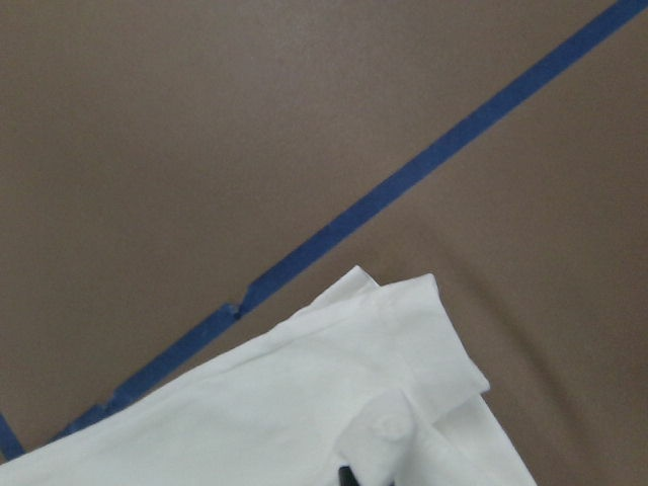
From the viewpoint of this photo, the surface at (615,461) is 0.19 m away.
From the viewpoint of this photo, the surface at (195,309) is 0.21 m away.
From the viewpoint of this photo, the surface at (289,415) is 0.18 m away.
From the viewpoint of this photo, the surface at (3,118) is 0.23 m away.
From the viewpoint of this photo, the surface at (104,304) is 0.22 m away.
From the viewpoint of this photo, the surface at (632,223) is 0.20 m away.
